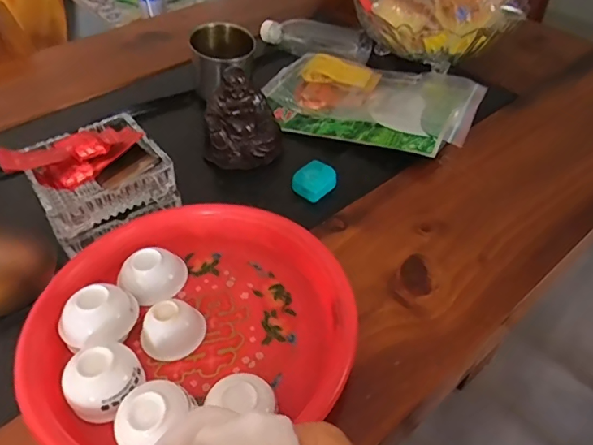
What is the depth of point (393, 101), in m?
0.617
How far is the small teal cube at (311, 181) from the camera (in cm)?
52.9
